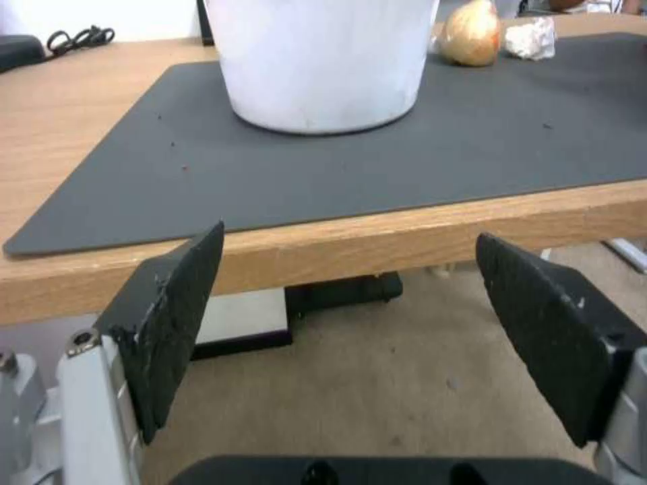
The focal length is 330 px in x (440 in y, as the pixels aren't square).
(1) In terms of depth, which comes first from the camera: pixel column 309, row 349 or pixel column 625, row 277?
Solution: pixel column 309, row 349
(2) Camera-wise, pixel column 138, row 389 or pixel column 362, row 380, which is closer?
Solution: pixel column 138, row 389
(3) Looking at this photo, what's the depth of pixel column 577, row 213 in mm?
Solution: 196 millimeters
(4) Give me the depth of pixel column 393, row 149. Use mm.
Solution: 250 millimeters
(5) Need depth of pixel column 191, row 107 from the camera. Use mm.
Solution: 337 millimeters
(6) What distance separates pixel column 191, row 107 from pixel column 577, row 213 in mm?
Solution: 333 millimeters
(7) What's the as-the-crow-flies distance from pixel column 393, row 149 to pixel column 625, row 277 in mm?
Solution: 1625 millimeters
